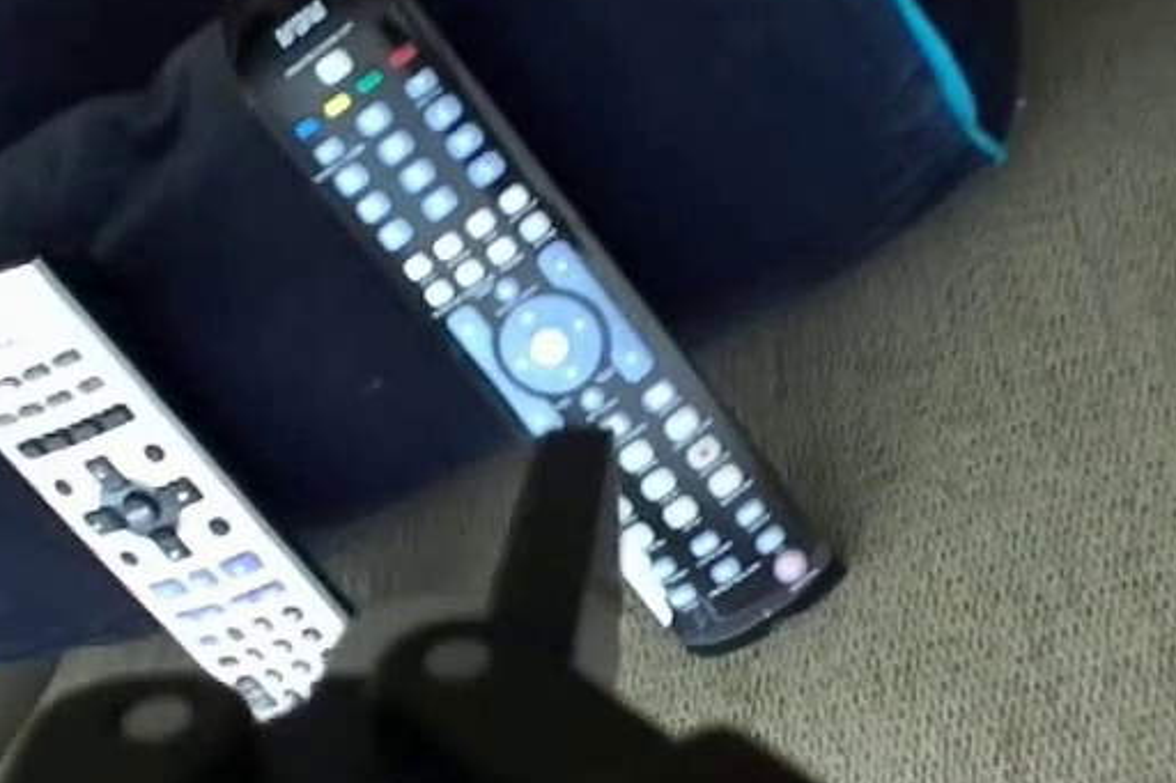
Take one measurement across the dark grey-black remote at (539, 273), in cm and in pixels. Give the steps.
Real size ~ 4.4 cm
Edges: (448, 343), (591, 235)
Apparent size = sqrt((591 - 448)**2 + (343 - 235)**2) = 179 px
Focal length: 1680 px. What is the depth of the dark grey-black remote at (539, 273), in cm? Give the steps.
Depth = focal length * real size / apparent size = 1680 * 4.4 / 179 = 41.3 cm
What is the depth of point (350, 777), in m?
0.11
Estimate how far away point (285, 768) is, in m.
0.11
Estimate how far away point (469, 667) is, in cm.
11.3
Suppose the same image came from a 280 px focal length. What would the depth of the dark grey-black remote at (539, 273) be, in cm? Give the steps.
Depth = focal length * real size / apparent size = 280 * 4.4 / 179 = 6.9 cm
